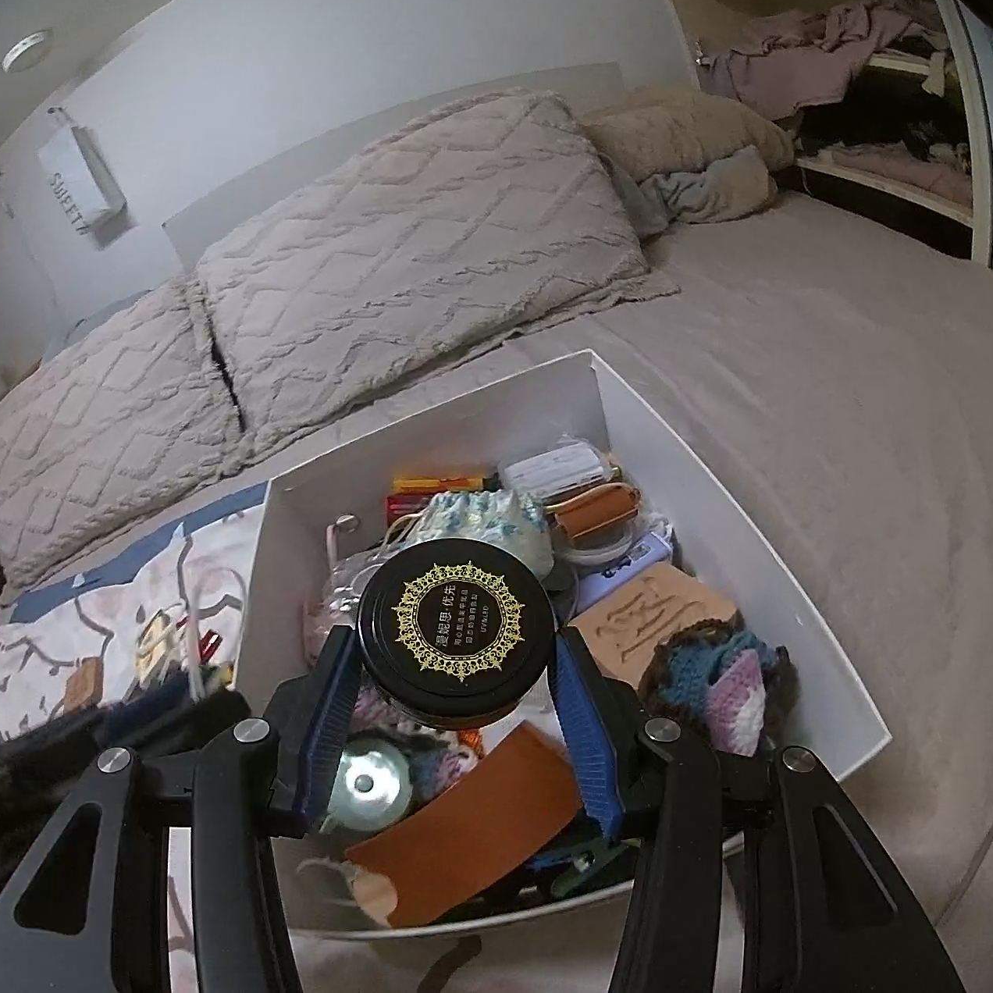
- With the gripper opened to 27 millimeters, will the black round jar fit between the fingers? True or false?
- false
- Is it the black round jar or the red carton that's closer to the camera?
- the black round jar
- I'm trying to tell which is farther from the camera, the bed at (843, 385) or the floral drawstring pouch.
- the bed
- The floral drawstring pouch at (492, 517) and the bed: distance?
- 393 millimeters
